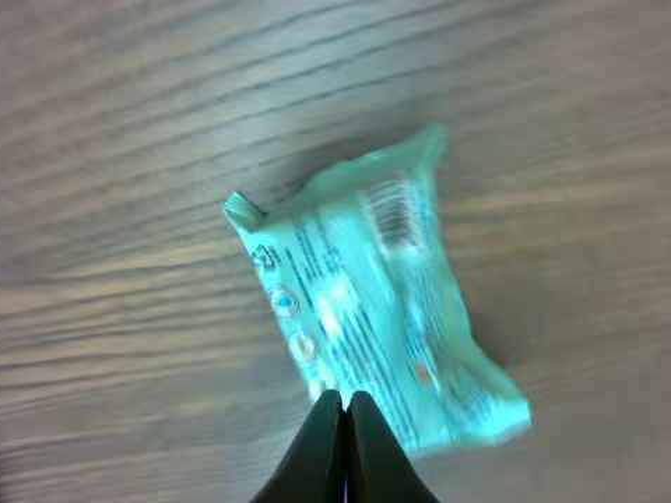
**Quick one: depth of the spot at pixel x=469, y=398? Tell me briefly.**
The camera is 16.4 cm from the spot at pixel x=469, y=398.

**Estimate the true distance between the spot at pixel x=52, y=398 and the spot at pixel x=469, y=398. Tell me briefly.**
Close to 17.3 cm.

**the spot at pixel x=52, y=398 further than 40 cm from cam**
No

